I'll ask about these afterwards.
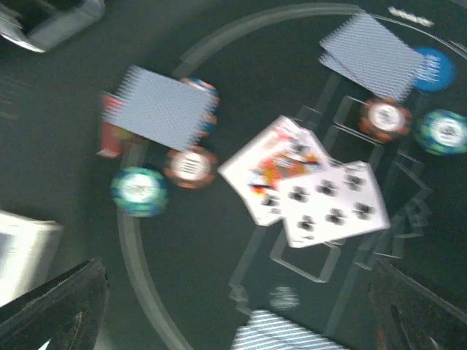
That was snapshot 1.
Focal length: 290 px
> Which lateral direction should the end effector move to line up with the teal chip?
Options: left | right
left
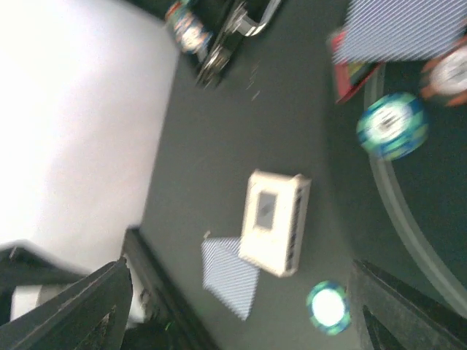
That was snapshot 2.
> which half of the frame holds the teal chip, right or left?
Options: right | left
right
